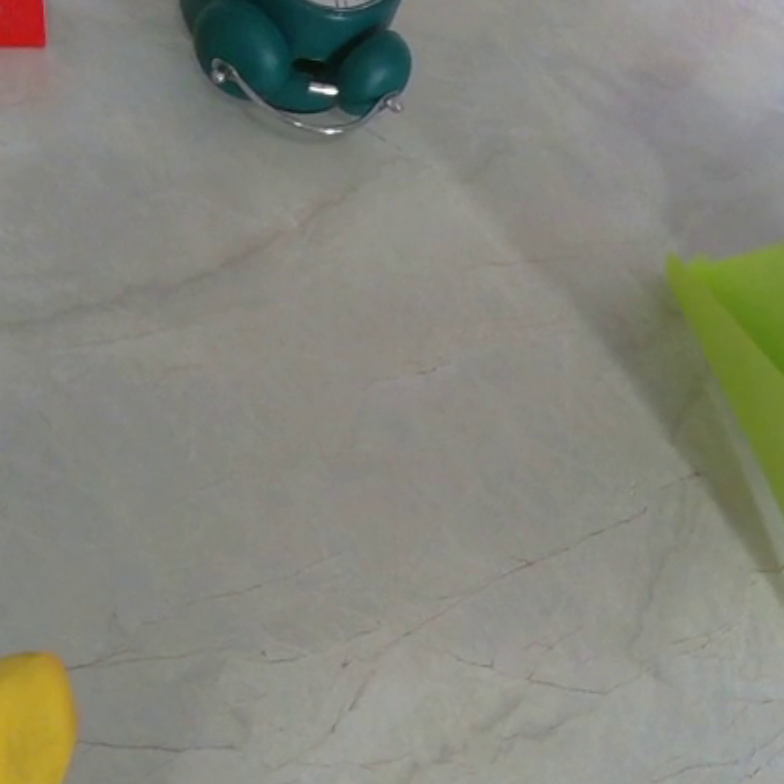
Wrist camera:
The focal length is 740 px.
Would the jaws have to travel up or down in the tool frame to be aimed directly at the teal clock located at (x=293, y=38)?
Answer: It's up in the gripper's frame.
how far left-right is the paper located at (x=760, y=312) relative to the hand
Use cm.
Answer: Around 14.9 cm right.
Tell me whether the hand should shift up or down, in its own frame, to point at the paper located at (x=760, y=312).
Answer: You'd move down.
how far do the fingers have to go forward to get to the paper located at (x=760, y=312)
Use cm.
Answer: Around 25.7 cm to go.
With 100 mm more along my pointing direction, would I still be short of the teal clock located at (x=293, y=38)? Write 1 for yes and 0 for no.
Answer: 1
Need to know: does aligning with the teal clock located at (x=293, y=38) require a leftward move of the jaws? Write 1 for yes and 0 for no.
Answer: 1
